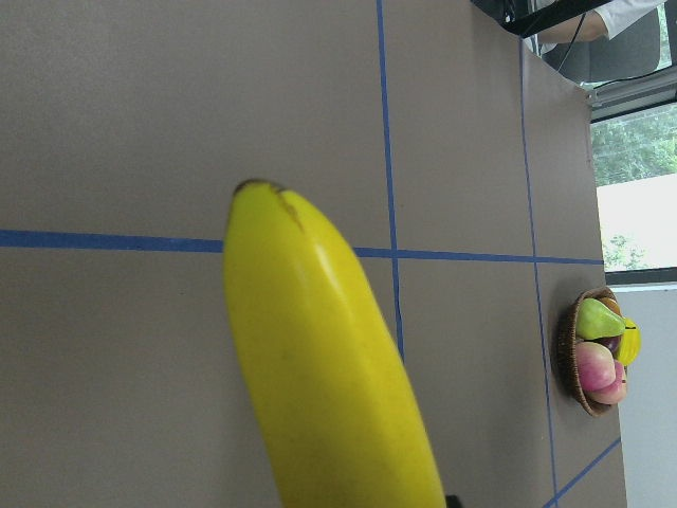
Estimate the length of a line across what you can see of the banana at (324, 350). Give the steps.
True span ~ 4.4 cm
Edge pixels: (243, 375), (388, 331)
Span in the image = sqrt((388 - 243)**2 + (375 - 331)**2) = 152 px
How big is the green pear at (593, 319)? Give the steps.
True span ~ 9.1 cm
Edge pixels: (577, 319), (622, 319)
Span in the image = 622 - 577 = 45 px
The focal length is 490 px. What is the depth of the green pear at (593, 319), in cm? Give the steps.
Distance = focal length * true span / span in the image = 490 * 9.1 / 45 = 99.1 cm
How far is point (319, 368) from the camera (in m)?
0.125
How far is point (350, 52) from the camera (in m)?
0.536
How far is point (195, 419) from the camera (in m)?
0.364
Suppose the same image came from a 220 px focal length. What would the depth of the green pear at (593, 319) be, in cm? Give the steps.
Distance = focal length * true span / span in the image = 220 * 9.1 / 45 = 44.5 cm
